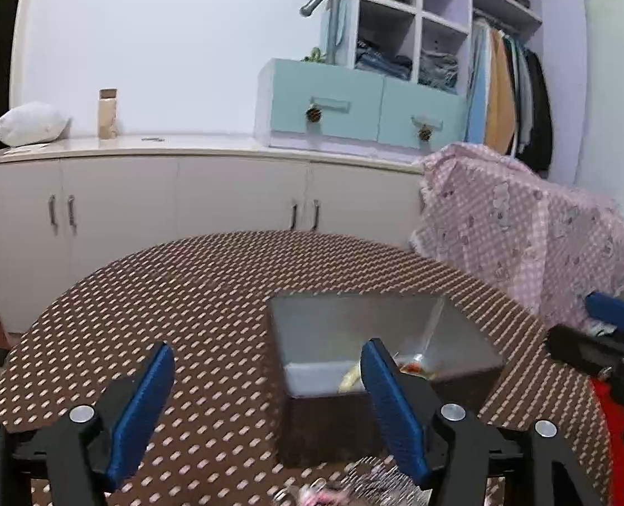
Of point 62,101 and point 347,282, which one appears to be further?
point 62,101

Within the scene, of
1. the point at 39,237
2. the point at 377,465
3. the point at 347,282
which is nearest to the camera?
the point at 377,465

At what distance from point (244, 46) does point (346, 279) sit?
117.6 centimetres

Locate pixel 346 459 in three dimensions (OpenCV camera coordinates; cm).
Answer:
(2.4, 12.3, 18.0)

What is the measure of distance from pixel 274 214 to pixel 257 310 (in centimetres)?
72.2

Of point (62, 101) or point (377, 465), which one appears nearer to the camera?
point (377, 465)

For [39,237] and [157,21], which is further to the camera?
[157,21]

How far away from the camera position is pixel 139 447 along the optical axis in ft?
0.230

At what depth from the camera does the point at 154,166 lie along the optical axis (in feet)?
2.863

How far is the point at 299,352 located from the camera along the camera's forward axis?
0.252 metres

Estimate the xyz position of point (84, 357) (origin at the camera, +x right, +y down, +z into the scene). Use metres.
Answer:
(-0.175, 0.082, 0.217)

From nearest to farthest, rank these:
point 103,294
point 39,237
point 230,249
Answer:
point 103,294, point 230,249, point 39,237

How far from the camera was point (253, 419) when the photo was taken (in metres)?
0.203

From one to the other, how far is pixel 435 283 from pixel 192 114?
1177mm

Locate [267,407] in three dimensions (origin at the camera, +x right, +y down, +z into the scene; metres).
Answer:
(-0.028, 0.104, 0.216)

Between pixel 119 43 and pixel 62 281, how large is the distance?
959 millimetres

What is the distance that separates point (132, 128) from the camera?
3.909 feet

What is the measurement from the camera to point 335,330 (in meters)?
0.251

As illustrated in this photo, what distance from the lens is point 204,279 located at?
0.363m

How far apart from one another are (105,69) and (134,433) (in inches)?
58.35

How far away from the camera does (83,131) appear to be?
1134 millimetres

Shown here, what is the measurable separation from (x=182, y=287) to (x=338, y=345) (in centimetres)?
17.9

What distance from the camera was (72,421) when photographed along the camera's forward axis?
61 mm
